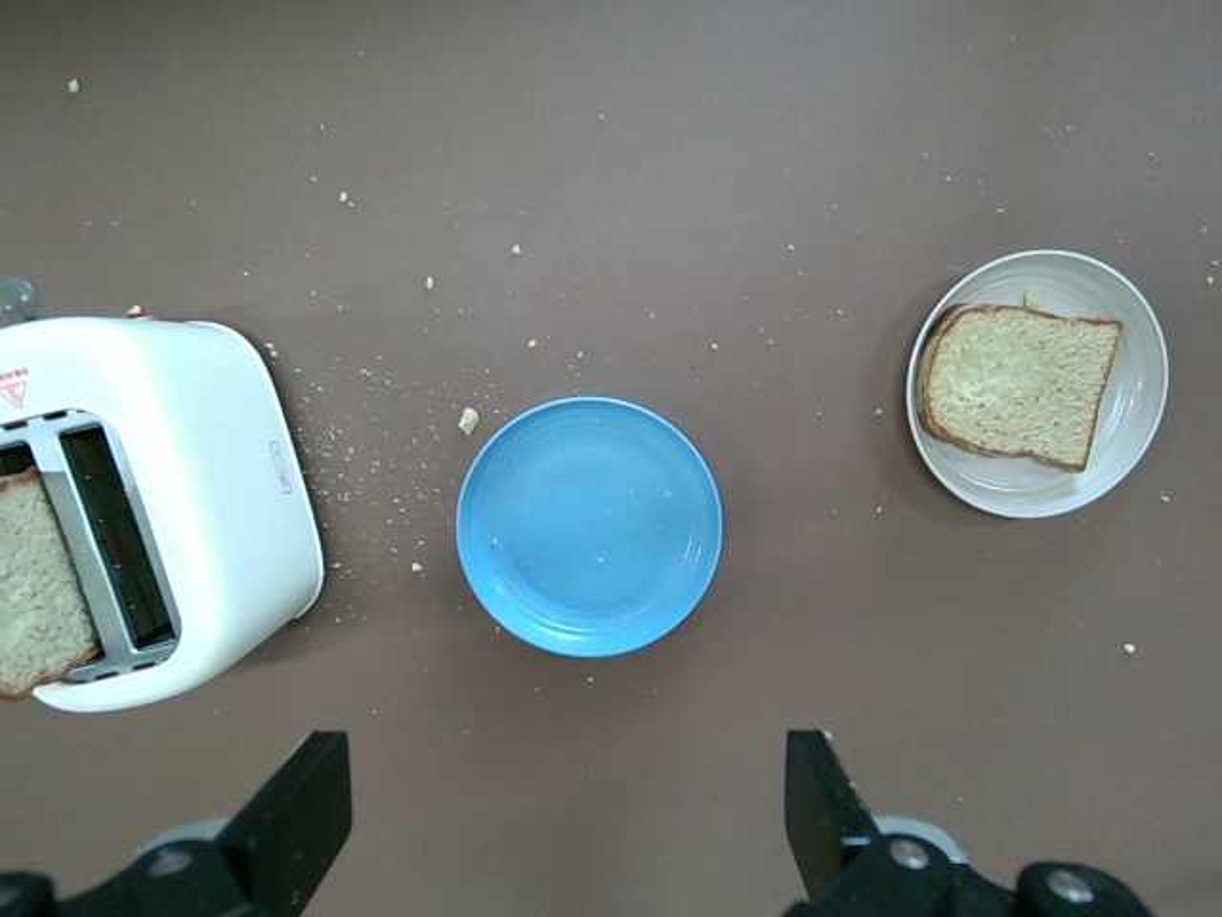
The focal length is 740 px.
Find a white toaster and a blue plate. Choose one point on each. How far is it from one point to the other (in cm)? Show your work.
White toaster: pixel (149, 425), depth ≈ 39.9 cm
Blue plate: pixel (587, 501), depth ≈ 56.5 cm
Difference in the image plane ≈ 23.6 cm
Depth difference = 56.5 − 39.9 = 16.6 cm
Straight-line distance = √(difference in the image plane² + depth difference²) = √(23.6² + 16.6²) = 28.9 cm
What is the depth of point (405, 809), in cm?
60.3
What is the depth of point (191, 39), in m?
0.52
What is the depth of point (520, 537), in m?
0.57
